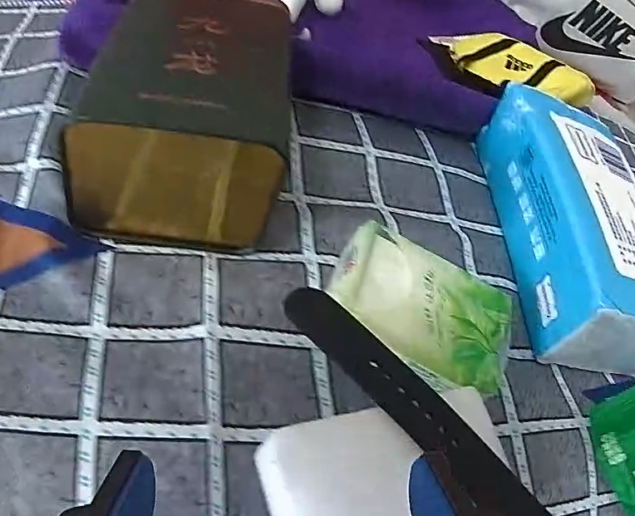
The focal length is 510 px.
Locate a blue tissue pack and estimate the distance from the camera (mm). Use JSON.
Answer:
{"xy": [581, 227], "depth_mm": 214}

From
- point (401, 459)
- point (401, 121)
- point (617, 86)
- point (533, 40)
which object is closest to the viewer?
point (401, 459)

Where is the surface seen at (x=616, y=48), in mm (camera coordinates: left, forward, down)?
(-328, 460, -241)

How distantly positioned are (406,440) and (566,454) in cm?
10.6

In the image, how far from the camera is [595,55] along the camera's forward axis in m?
0.468

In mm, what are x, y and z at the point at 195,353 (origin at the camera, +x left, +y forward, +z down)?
(44, 177, 34)

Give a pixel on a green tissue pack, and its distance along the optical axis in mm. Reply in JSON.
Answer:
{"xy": [422, 311], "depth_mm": 193}

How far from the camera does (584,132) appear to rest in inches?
10.56

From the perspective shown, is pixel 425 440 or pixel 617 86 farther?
pixel 617 86

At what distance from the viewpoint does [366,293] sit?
189 mm

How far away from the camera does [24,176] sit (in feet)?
0.647

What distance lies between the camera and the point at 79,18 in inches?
9.13

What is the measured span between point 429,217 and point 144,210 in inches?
5.74

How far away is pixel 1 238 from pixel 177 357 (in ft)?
0.294

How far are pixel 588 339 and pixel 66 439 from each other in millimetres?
218

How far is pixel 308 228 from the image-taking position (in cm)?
23.1

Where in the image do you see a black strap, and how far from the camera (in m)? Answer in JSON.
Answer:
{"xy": [373, 368], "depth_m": 0.161}

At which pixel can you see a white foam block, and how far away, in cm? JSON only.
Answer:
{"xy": [338, 501], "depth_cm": 13.1}

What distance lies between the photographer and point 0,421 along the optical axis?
137 mm

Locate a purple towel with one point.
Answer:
[373,46]

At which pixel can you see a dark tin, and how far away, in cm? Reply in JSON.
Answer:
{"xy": [193, 121], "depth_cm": 16.0}

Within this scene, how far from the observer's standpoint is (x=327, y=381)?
7.40 inches

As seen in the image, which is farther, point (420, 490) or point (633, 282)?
point (633, 282)
